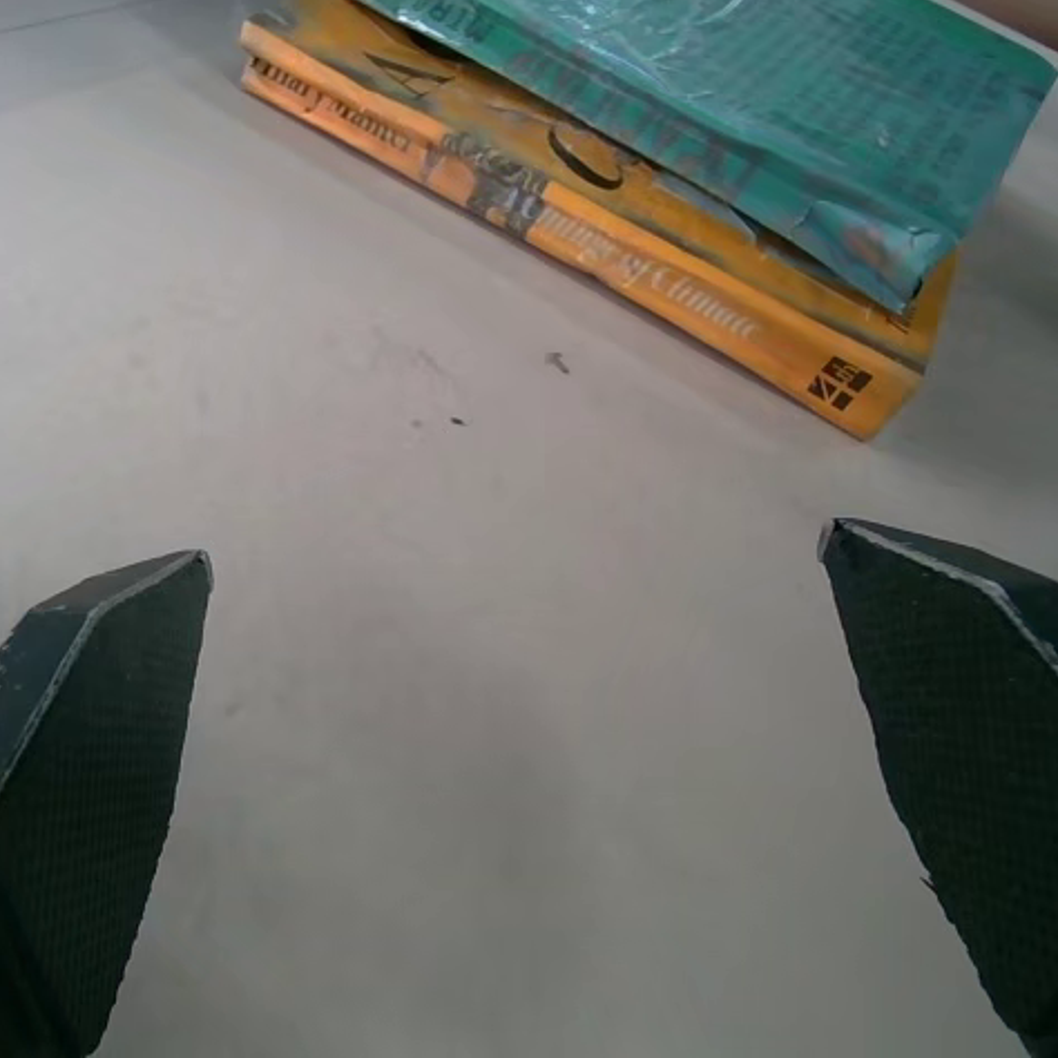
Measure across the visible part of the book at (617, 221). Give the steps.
True span ≈ 20.8 cm
Opposite edges: (250, 61), (929, 358)
Span in pixels = √((929 − 250)² + (358 − 61)²) = 741 px
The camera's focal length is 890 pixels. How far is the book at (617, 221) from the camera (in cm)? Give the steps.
Depth = focal length × true span / span in pixels = 890 × 20.8 / 741 = 25.0 cm
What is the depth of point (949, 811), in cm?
7.7
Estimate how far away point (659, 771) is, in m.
0.151
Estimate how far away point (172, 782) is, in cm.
8.8
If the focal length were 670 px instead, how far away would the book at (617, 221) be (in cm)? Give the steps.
Depth = focal length × true span / span in pixels = 670 × 20.8 / 741 = 18.8 cm
